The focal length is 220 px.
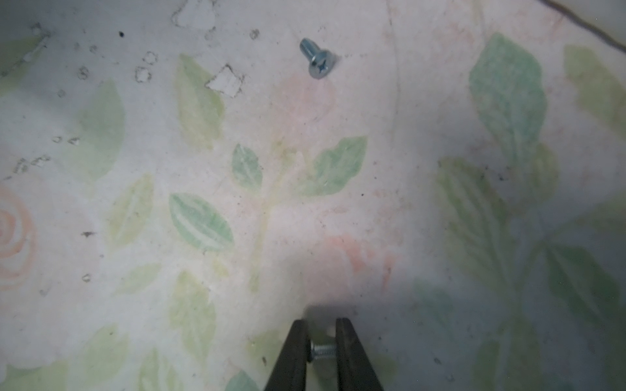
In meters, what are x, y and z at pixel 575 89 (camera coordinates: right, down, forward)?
(0.112, -0.045, 0.094)

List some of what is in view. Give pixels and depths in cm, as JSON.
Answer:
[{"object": "loose screw", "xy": [319, 62], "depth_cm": 9.7}]

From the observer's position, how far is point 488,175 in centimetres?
9.6

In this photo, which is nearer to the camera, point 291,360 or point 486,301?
point 291,360

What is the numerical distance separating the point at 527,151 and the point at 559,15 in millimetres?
56

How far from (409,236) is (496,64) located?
0.264ft

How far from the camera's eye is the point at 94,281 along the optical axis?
0.107m

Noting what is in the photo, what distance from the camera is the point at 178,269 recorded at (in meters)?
0.104

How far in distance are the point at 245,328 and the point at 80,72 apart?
5.70 inches

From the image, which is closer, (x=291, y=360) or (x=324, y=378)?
(x=291, y=360)

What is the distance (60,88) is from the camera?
111 mm

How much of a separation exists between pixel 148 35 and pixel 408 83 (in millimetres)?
128

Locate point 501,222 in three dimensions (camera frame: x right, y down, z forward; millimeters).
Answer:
(81, 9, 95)

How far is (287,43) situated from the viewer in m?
0.104

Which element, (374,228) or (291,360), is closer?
(291,360)

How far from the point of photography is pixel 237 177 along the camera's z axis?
0.340 ft

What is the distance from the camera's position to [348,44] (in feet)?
0.335

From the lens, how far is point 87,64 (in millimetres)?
111
